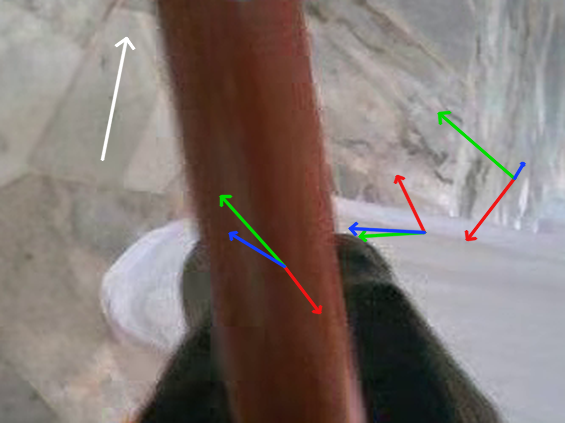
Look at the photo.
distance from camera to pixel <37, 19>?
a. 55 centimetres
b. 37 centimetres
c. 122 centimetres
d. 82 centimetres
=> d
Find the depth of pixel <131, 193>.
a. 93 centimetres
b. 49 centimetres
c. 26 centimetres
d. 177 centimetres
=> a
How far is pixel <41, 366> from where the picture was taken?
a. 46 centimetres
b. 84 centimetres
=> b
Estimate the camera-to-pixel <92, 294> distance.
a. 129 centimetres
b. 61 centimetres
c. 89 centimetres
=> c
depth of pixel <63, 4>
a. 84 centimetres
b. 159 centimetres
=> a
